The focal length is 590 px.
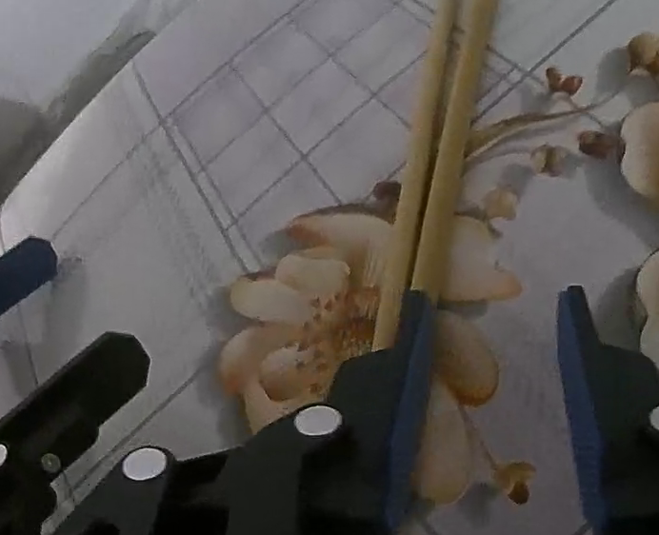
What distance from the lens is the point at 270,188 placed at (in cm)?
19.9

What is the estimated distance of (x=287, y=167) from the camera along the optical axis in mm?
199

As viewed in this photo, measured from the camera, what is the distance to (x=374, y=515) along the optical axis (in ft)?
0.23

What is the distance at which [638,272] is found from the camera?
0.11 metres

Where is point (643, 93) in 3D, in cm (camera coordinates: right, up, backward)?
(7.7, 4.3, -12.7)

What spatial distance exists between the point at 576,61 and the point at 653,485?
0.14 metres

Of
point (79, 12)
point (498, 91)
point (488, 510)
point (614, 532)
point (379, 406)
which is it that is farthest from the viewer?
point (79, 12)

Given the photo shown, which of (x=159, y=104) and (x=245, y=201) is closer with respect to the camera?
(x=245, y=201)

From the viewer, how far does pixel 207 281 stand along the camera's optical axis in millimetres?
198

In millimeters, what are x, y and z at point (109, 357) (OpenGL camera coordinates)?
(-62, -26, -154)

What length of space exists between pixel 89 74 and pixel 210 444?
1.27 metres

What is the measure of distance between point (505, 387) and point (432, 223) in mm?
46

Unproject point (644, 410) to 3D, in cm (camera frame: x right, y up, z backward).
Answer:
(4.4, -2.3, -7.5)

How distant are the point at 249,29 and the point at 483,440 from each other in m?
0.20

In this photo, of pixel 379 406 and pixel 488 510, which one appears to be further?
pixel 488 510

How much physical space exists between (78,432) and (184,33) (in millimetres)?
193

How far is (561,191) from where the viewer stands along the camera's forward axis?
13.0 cm

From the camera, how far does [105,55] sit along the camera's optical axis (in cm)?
122.6

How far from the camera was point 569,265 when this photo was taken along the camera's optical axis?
0.400 feet

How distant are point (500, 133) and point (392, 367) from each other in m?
0.08

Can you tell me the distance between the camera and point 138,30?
46.46 inches

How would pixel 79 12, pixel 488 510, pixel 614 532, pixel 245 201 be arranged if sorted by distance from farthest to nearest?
1. pixel 79 12
2. pixel 245 201
3. pixel 488 510
4. pixel 614 532

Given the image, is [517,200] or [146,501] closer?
[146,501]
